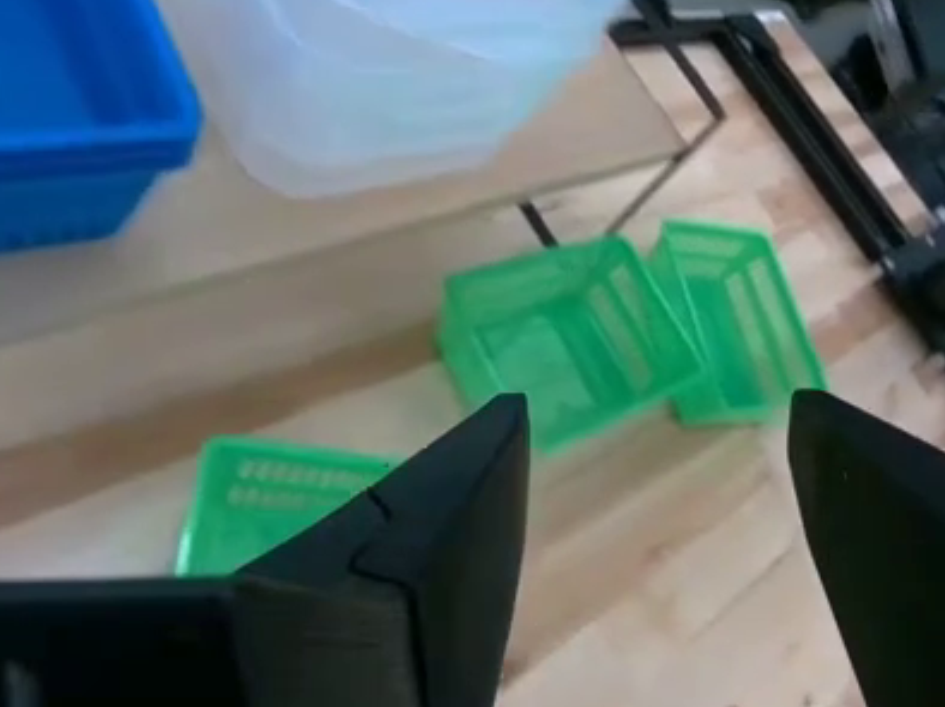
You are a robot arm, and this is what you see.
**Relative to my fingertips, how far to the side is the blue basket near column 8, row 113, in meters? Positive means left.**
0.193

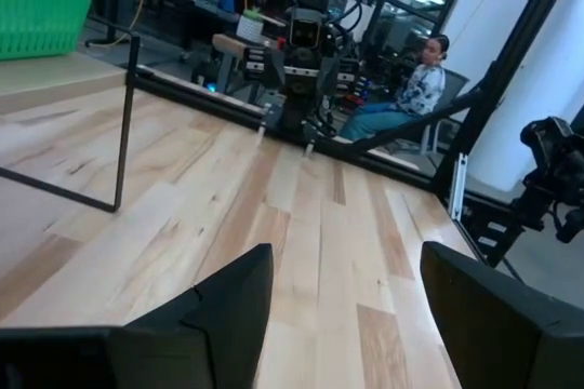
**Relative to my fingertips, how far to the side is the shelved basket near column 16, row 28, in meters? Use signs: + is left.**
0.198

